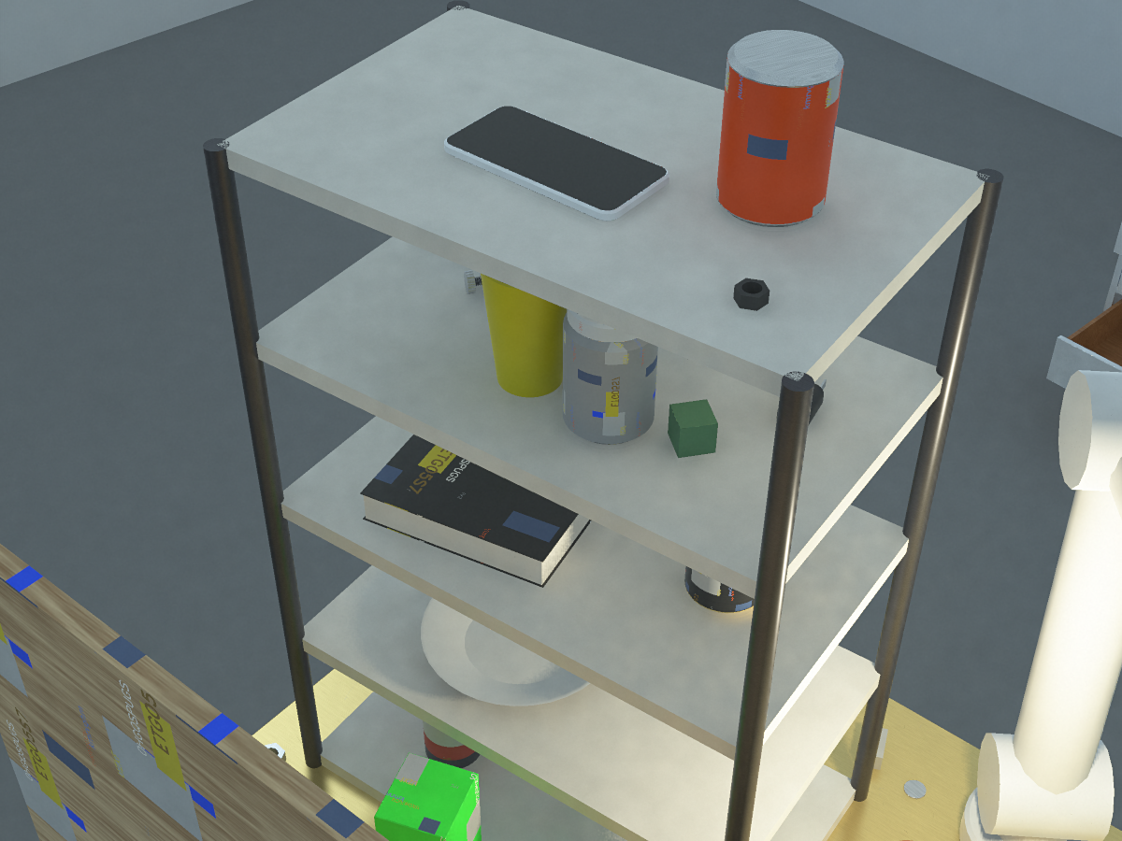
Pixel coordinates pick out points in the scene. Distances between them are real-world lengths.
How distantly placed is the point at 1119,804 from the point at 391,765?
4.623 ft

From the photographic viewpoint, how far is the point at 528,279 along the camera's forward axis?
98.2 cm

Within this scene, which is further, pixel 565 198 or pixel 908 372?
pixel 908 372

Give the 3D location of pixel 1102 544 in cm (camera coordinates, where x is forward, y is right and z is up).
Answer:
(122.4, 43.4, -9.9)

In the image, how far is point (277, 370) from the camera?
3267 mm

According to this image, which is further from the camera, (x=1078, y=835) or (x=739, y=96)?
(x=1078, y=835)

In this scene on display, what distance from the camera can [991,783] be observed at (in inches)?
55.70

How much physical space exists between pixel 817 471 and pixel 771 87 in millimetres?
288

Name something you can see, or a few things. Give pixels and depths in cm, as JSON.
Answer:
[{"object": "jar", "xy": [607, 381], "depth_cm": 107.0}, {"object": "cube", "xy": [692, 428], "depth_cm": 108.8}]

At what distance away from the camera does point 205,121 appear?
13.404 ft

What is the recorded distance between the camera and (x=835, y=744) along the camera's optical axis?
135.5 centimetres

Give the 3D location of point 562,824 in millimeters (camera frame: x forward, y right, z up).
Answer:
(1482, 1, -392)

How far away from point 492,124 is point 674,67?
334.4cm

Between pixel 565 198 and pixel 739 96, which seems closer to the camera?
pixel 739 96

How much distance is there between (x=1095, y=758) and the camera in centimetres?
139.3

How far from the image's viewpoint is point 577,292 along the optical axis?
96.2 centimetres

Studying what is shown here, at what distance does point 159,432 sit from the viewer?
122.46 inches

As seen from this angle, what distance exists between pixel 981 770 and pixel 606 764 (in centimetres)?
38.8
